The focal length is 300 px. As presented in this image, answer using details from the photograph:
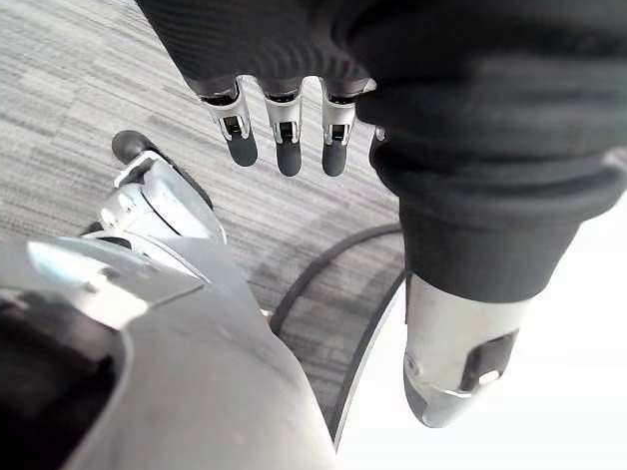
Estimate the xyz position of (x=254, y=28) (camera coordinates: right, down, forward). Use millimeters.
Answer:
(-13, -45, 68)

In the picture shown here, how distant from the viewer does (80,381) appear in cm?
7.8

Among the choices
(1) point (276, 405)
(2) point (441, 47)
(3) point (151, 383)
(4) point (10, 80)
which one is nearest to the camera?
(2) point (441, 47)

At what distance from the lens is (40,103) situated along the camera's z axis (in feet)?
1.73

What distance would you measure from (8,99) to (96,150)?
154mm

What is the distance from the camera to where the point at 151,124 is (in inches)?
22.41

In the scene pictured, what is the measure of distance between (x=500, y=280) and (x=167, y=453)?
0.09 metres

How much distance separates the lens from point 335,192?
656mm

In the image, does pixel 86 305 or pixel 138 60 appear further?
pixel 138 60

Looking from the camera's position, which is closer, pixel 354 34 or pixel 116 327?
pixel 354 34

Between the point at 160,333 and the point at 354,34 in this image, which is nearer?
the point at 354,34

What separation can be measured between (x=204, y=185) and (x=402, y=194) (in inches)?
22.51

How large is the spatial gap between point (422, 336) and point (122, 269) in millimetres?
122

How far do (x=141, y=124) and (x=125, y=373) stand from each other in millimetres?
597

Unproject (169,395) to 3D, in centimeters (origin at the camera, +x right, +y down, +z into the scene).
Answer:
(-4.0, 4.5, 8.4)

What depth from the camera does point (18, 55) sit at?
526mm

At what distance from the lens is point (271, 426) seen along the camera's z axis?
9.7cm

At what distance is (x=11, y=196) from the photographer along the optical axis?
49.7 cm

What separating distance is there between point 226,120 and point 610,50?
143 mm

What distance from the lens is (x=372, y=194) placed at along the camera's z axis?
0.68 meters

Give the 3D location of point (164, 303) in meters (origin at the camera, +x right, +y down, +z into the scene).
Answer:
(-0.060, 0.028, 0.123)

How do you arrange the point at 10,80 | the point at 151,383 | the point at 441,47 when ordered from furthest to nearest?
the point at 10,80
the point at 151,383
the point at 441,47

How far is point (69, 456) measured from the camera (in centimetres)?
6.4
